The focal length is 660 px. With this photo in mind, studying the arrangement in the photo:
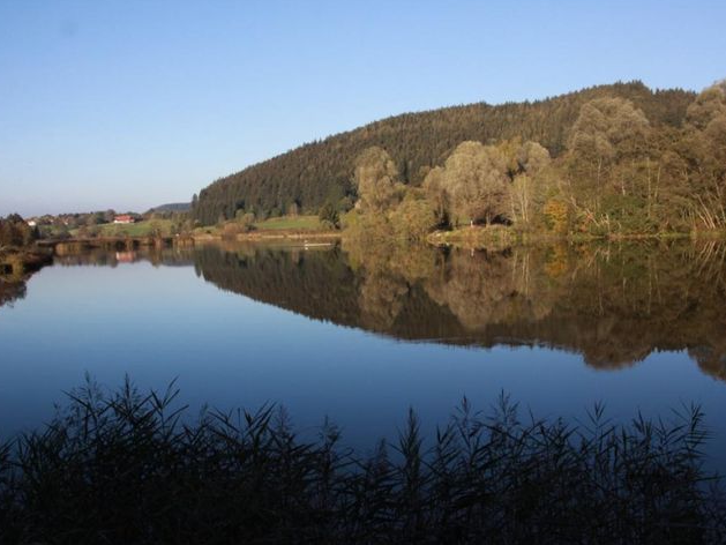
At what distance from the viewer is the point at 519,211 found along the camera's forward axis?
57.2 meters

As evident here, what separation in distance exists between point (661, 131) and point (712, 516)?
4940 centimetres

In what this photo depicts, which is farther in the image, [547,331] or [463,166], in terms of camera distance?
[463,166]

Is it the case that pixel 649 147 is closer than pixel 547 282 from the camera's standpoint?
No

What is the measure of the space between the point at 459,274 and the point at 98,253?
58.6 metres

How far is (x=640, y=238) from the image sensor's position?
49.0 metres

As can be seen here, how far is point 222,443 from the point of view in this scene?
687cm

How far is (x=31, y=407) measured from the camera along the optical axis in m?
11.5

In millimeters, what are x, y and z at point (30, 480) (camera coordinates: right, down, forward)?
(-2821, 1769, 5677)

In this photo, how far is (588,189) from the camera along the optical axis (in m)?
50.3

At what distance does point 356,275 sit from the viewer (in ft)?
113

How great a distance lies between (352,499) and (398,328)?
12.0 m

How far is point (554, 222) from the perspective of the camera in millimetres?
52594

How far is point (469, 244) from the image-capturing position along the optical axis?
5681 centimetres

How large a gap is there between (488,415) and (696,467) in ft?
11.7

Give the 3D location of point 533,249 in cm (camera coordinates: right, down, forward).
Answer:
(1216, -160, 4695)

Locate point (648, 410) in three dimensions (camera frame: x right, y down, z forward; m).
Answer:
(4.16, 2.01, 9.57)

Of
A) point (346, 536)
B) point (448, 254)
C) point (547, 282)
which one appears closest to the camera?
point (346, 536)

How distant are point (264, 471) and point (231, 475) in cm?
41

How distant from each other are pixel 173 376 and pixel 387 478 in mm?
8795

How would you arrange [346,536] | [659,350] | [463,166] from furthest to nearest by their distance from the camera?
1. [463,166]
2. [659,350]
3. [346,536]

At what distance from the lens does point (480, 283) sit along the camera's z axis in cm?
2746

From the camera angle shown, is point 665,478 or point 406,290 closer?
point 665,478
